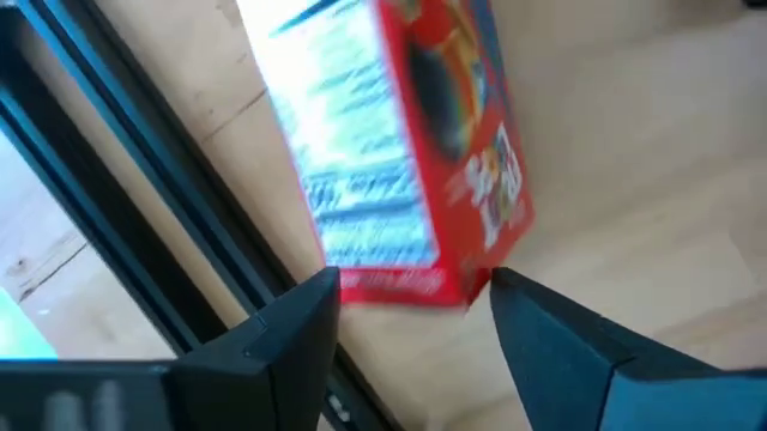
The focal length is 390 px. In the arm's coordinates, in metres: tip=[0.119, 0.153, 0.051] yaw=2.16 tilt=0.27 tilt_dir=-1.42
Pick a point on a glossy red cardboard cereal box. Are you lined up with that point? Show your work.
Glossy red cardboard cereal box: at (408, 156)
Going straight down, the gripper lands at: (421, 286)
Error right in the image ≈ -0.002 m
Error up in the image ≈ 0.037 m
Image right, in the arm's axes = (cos(yaw), sin(yaw)) = (cos(2.16), sin(2.16)) = (-0.556, 0.831)
Image up, in the arm's axes = (-sin(yaw), cos(yaw)) = (-0.831, -0.556)
Move = error right × image right + error up × image up = -0.002 × (-0.556, 0.831) + 0.037 × (-0.831, -0.556) = (-0.030, -0.022) m
New position = tip + move = (0.119, 0.153) + (-0.030, -0.022) = (0.089, 0.131) m
Length of the move = √((-0.030)² + (-0.022)²) = 0.037 m
Lined up (within 0.02 m)? 0.037 ≥ 0.02, so no
